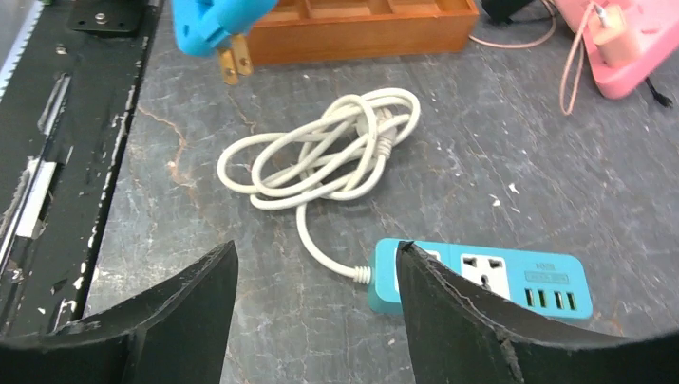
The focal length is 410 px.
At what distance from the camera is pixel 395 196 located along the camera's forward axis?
36.2cm

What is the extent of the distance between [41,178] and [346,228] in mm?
258

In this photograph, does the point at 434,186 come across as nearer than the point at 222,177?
No

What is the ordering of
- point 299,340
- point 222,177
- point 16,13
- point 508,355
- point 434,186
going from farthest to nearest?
point 16,13 > point 434,186 > point 222,177 > point 299,340 > point 508,355

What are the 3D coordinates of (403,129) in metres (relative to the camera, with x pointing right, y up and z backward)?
(0.059, 0.059, -0.393)

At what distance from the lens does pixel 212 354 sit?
11.2 cm

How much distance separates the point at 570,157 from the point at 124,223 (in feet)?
1.340

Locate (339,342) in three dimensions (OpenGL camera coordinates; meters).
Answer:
(0.000, -0.110, -0.295)

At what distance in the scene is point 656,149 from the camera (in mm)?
424

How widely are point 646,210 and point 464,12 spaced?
0.831 feet

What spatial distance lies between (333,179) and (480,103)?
0.182m

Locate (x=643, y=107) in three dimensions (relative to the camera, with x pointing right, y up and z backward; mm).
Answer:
(323, 90, -452)

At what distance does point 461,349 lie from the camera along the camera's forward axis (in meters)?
0.083

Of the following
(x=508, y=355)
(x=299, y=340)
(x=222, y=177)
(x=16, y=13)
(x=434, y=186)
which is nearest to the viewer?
(x=508, y=355)

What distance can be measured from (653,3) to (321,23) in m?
0.334

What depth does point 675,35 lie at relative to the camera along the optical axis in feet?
1.355

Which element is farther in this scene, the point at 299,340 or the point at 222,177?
the point at 222,177

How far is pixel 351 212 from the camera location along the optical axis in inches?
13.76

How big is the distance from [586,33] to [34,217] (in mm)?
574

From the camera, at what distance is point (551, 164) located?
399 millimetres

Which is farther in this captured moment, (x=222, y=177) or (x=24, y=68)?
(x=24, y=68)

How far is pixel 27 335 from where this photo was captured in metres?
0.271

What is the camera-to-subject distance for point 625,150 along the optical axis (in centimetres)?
41.8
